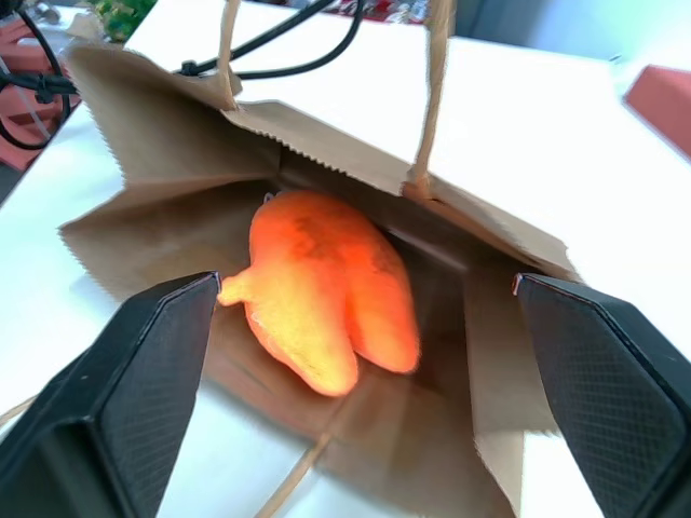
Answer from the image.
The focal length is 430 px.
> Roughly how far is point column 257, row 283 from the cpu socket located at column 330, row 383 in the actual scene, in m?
Not in this picture
